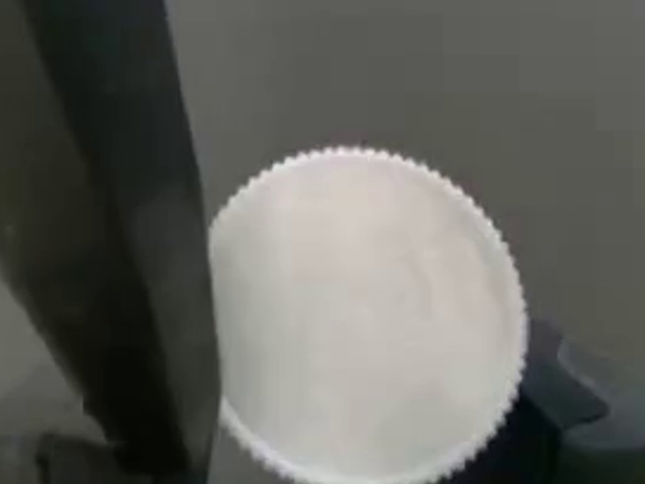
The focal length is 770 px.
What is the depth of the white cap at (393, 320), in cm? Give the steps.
Actual size ≈ 2.7 cm
Edges: (218, 332), (526, 312)
Apparent size = √((526 - 218)² + (332 - 312)²) = 309 px
Distance = focal length × actual size / apparent size = 770 × 2.7 / 309 = 6.7 cm
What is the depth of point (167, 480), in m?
0.066
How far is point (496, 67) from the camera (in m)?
0.216
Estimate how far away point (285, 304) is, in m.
0.066
